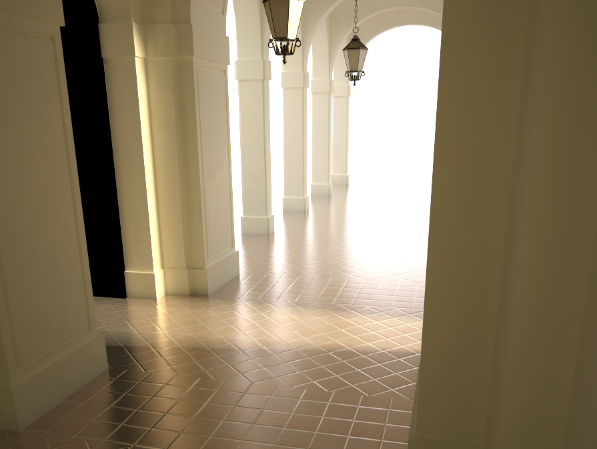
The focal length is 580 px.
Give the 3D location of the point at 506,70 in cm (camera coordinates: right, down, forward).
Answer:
(125, -91, 371)

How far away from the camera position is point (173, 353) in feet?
22.9

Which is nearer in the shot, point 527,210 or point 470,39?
point 527,210

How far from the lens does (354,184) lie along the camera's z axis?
26.0 m

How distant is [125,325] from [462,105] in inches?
229

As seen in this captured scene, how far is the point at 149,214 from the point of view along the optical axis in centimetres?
905

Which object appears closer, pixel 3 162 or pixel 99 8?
pixel 3 162

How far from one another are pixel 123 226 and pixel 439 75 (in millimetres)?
6544

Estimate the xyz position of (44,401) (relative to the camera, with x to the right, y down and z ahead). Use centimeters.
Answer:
(-247, 171, 546)

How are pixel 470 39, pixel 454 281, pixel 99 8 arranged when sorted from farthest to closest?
pixel 99 8, pixel 454 281, pixel 470 39

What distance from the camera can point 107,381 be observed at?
20.3 feet

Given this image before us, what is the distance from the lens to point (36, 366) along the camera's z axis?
17.8 feet

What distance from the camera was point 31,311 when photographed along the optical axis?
539cm

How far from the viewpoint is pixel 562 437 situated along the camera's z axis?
9.72 feet

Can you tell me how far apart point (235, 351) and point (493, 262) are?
3982 mm

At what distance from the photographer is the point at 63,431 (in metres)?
5.13

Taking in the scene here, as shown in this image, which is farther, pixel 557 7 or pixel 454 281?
pixel 454 281

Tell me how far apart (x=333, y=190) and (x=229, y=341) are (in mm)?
16871

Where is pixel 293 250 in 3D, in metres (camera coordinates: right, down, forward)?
(-0.12, 0.57, 12.78)

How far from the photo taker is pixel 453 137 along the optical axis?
12.6 feet

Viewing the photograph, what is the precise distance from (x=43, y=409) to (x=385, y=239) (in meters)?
9.67

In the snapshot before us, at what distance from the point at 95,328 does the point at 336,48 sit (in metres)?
16.6

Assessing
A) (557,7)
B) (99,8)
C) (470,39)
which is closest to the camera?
(557,7)
